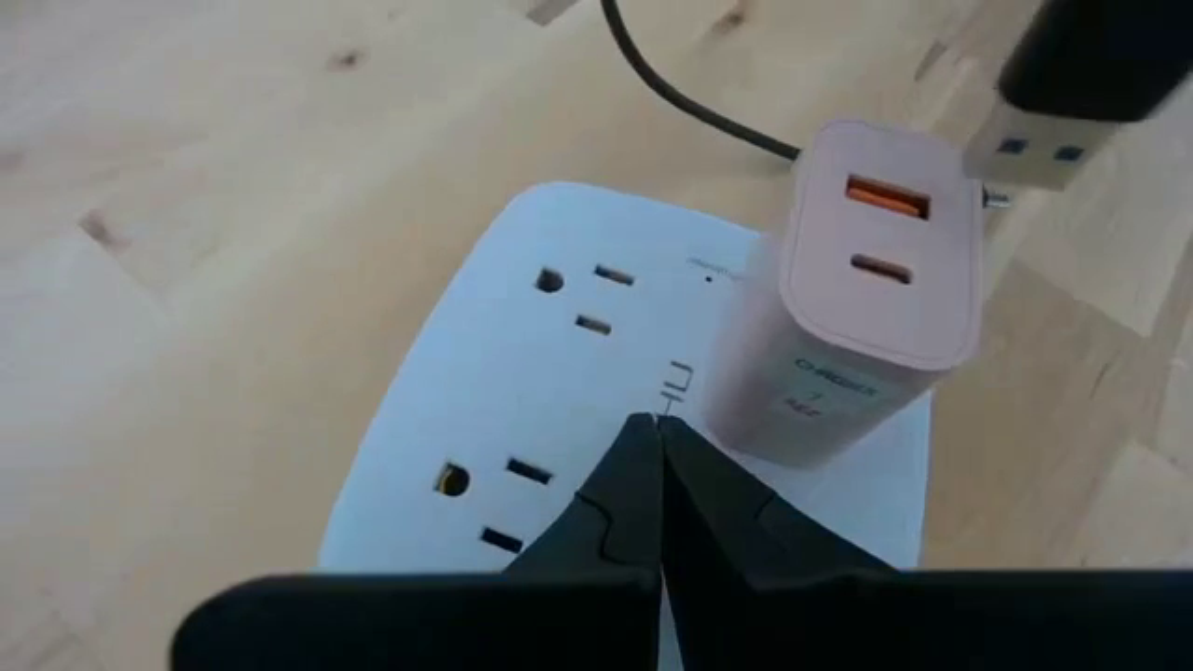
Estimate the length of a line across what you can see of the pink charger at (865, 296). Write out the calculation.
Physical size ~ 5.5 cm
Opposite edges: (797, 464), (931, 136)
Apparent size = sqrt((931 - 797)**2 + (464 - 136)**2) = 354 px
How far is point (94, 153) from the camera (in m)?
0.176
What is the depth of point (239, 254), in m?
0.165
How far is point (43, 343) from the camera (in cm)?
15.0
